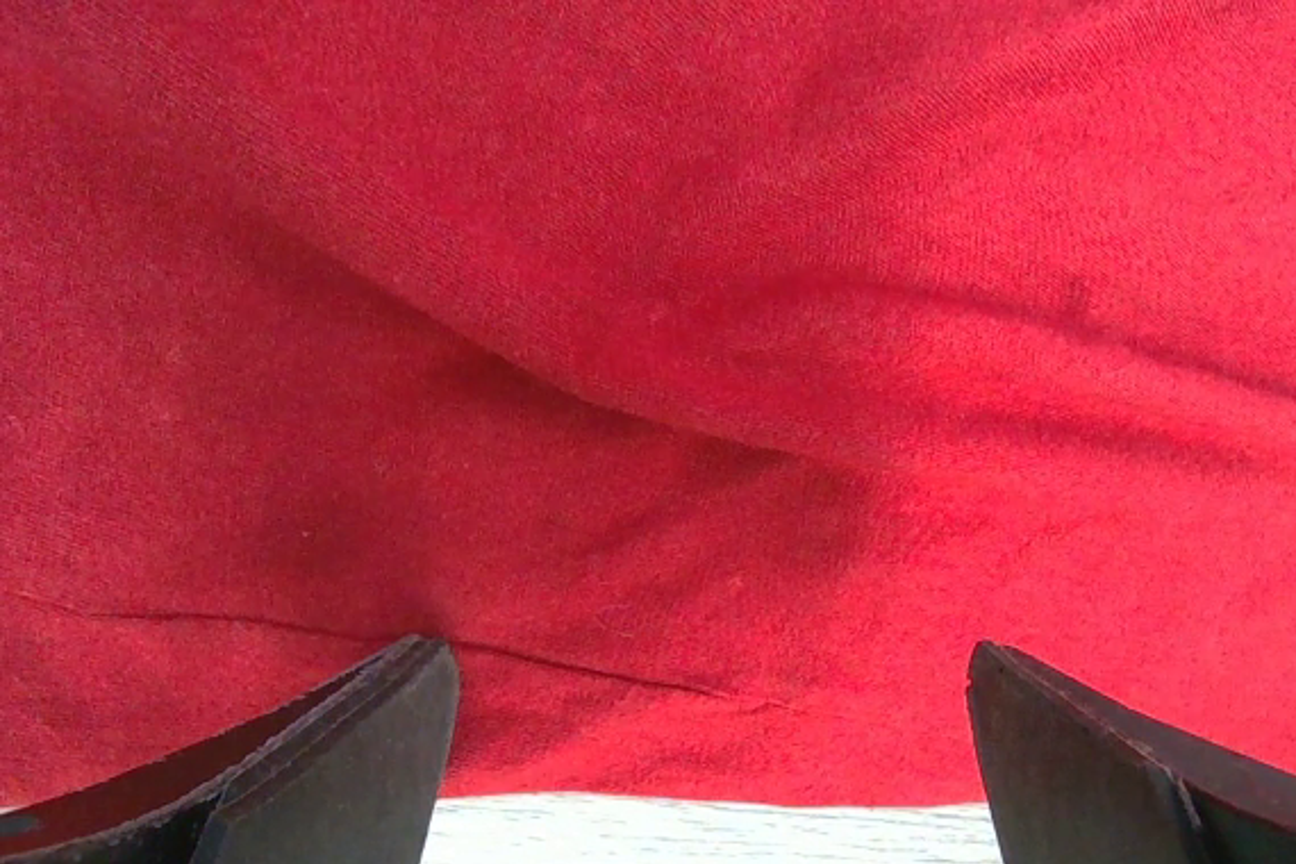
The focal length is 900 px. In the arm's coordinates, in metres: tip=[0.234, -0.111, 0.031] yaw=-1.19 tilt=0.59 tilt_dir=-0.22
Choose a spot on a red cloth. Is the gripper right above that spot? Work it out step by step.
Red cloth: pixel (715, 362)
Going straight down, the gripper lands at: (674, 612)
Gap right in the image ~ 0.007 m
Gap up in the image ~ 0.047 m
Image right, in the arm's axes = (cos(yaw), sin(yaw)) = (cos(-1.19), sin(-1.19)) = (0.372, -0.928)
Image up, in the arm's axes = (-sin(yaw), cos(yaw)) = (0.928, 0.372)
Move = gap right * image right + gap up * image up = 0.007 * (0.372, -0.928) + 0.047 * (0.928, 0.372) = (0.046, 0.011) m
Target = tip + move = (0.234, -0.111) + (0.046, 0.011) = (0.280, -0.100) m
Distance to move = sqrt(0.046**2 + 0.011**2) = 0.047 m
Lined up (within 0.02 m)? 0.047 >= 0.02, so no
